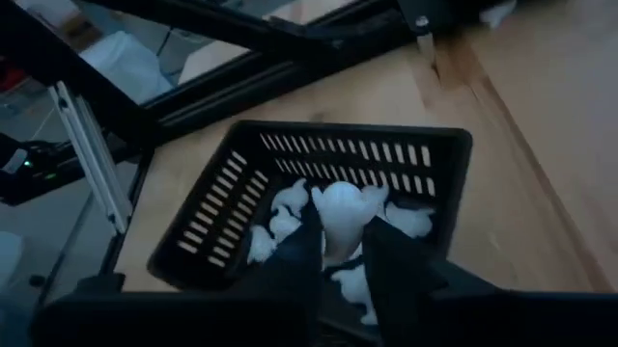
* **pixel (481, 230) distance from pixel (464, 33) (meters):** 0.167
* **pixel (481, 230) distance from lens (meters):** 0.162
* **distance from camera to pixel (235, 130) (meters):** 0.213
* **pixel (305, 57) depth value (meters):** 0.277
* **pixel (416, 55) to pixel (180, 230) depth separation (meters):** 0.067
